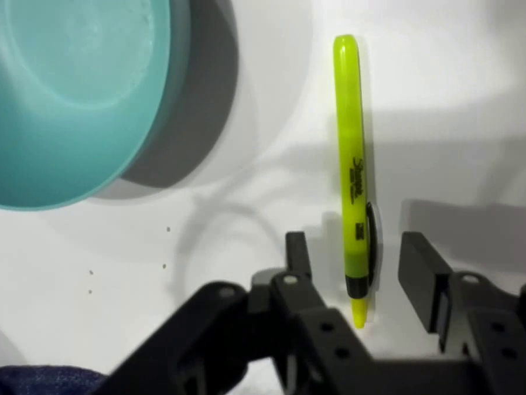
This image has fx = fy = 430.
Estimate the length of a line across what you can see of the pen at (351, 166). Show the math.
Physical size ~ 15.8 cm
Opposite edges: (345, 35), (360, 327)
Size in the image = sqrt((360 - 345)**2 + (327 - 35)**2) = 292 px
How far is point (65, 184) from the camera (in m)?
0.210
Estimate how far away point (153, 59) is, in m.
0.225
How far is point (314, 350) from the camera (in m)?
0.089
